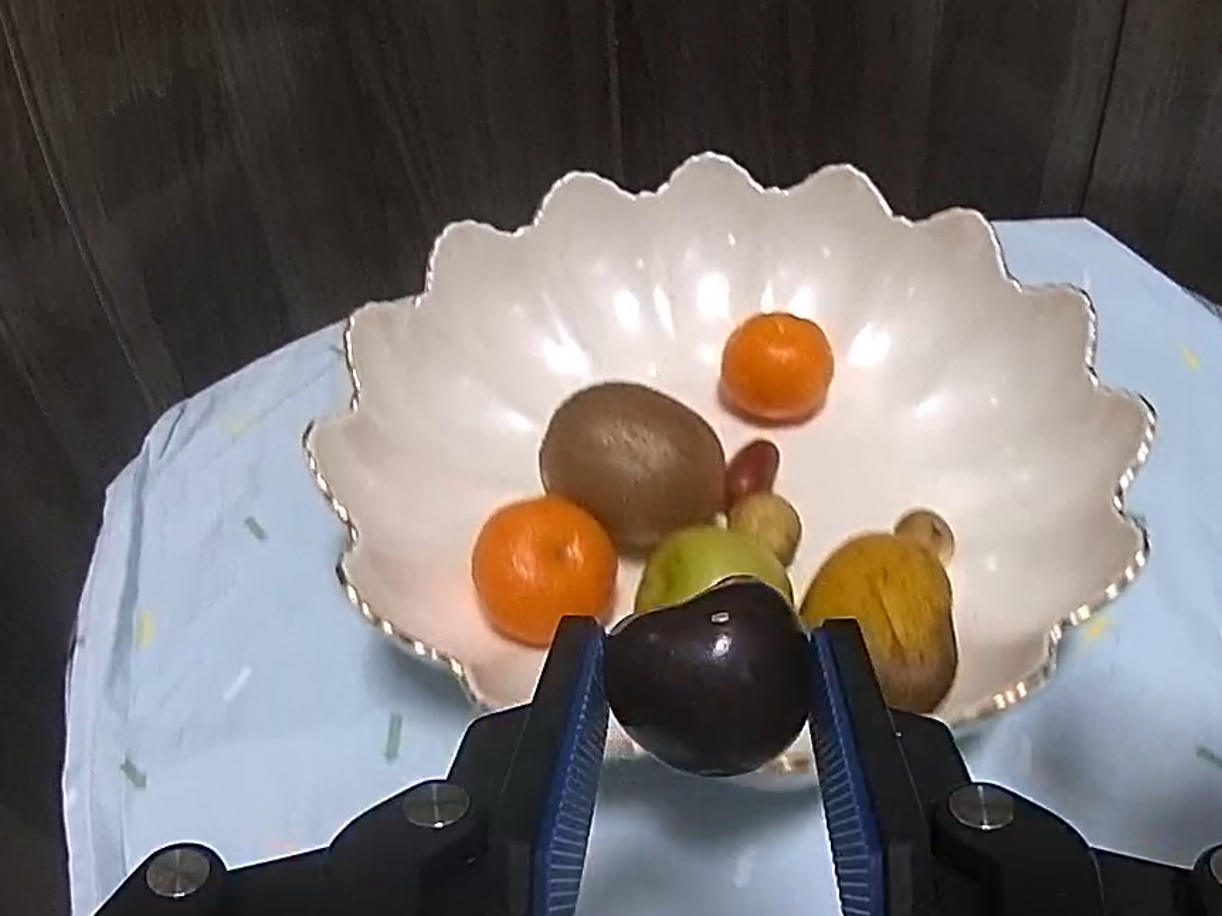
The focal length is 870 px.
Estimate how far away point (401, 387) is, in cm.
30.7
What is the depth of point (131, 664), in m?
0.258
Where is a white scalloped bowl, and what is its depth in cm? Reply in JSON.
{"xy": [966, 401], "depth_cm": 34.9}
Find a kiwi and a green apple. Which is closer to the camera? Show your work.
Kiwi: at (627, 453), depth ≈ 28.0 cm
Green apple: at (689, 562), depth ≈ 24.9 cm
Compare the depths: 24.9 < 28.0
Closer to the camera: green apple
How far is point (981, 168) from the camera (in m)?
0.543
